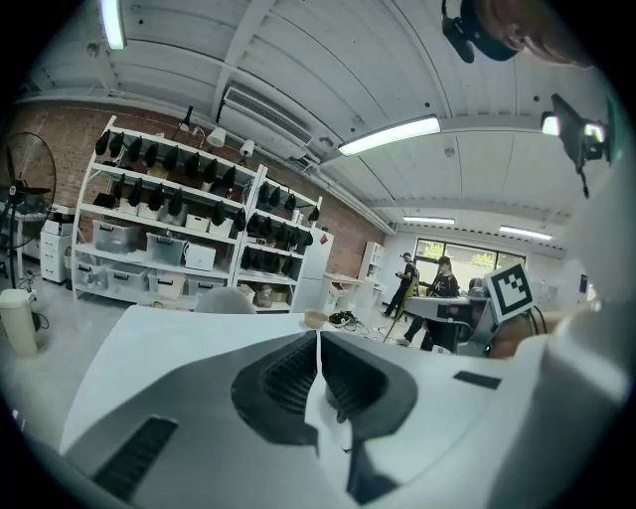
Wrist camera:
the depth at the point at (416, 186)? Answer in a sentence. The point at (416, 186) lies at roughly 2750 millimetres from the camera.
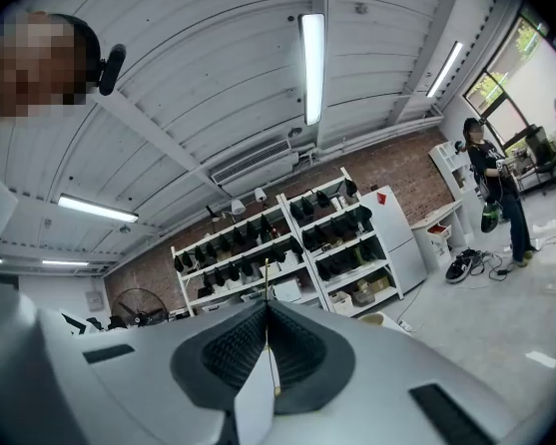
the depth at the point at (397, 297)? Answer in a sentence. The point at (397, 297) lies at roughly 1875 millimetres from the camera.
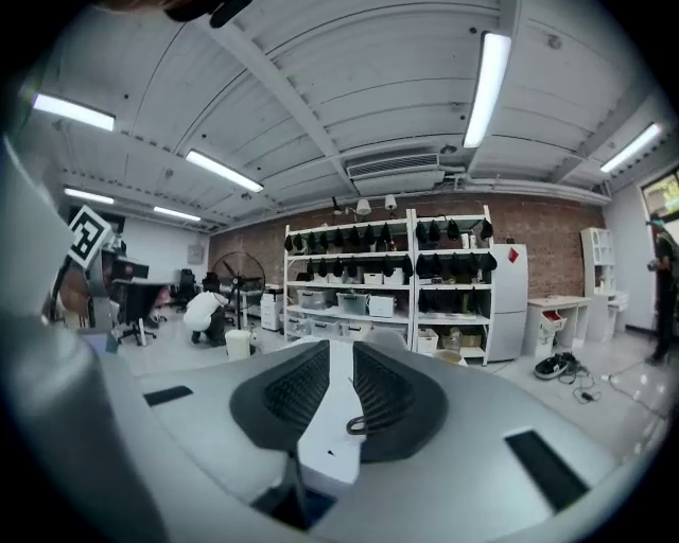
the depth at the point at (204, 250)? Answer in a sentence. The point at (204, 250) lies at roughly 5477 millimetres from the camera.
